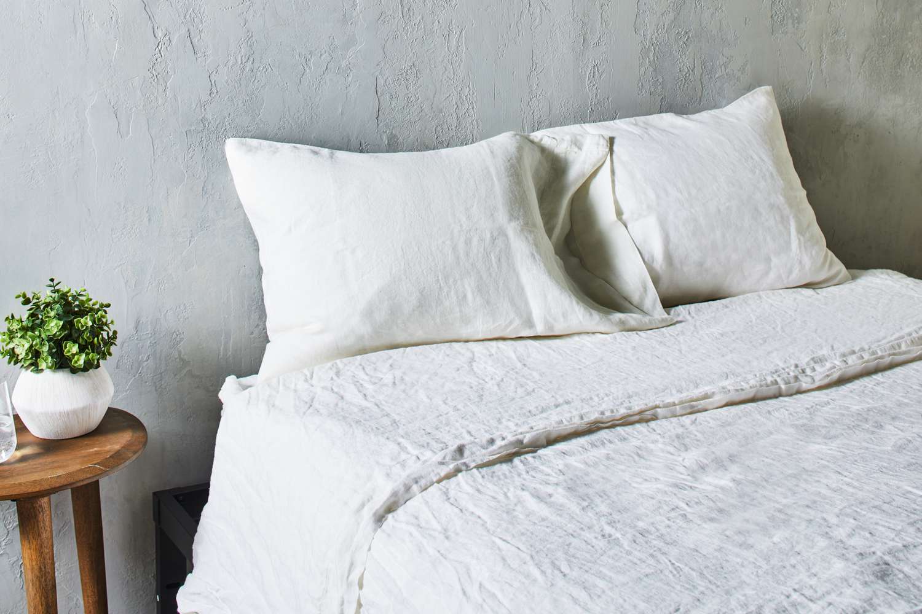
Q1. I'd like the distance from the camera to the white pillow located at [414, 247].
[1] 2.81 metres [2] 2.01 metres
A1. [2] 2.01 metres

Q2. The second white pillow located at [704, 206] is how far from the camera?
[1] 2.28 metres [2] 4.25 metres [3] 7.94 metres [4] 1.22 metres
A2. [1] 2.28 metres

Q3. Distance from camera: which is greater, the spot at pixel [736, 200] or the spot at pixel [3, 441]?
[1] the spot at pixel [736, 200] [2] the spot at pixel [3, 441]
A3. [1] the spot at pixel [736, 200]

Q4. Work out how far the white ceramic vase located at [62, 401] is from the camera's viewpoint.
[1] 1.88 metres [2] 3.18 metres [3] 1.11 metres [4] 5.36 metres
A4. [1] 1.88 metres

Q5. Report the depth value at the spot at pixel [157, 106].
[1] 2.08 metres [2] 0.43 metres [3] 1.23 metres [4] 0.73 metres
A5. [1] 2.08 metres

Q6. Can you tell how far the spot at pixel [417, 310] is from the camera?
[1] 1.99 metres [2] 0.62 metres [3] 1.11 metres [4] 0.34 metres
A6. [1] 1.99 metres

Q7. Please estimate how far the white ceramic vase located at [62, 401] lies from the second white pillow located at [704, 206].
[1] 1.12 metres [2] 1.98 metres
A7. [1] 1.12 metres

